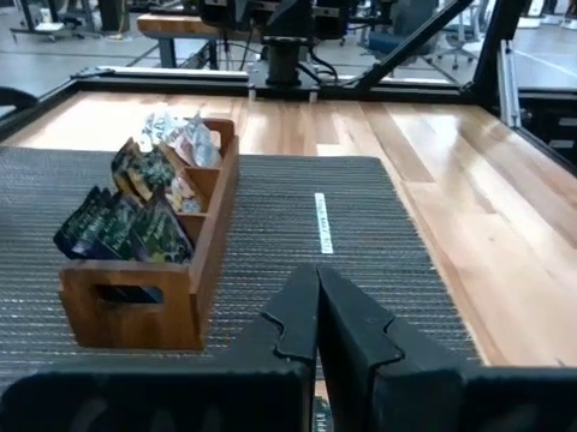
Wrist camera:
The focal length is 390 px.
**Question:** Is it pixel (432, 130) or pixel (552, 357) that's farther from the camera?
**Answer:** Pixel (432, 130)

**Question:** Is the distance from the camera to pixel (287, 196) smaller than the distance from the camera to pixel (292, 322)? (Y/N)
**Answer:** N

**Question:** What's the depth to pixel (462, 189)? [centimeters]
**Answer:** 45.0cm

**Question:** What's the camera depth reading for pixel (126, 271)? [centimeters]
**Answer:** 22.7cm

